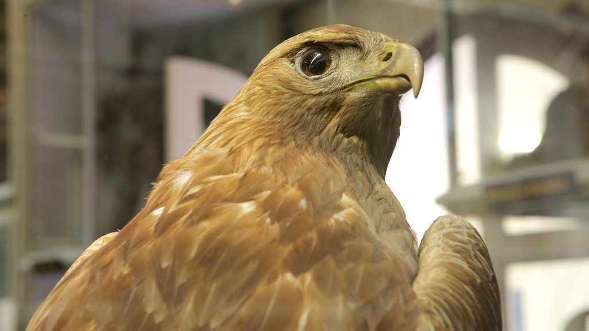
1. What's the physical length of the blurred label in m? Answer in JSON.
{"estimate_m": 0.20}
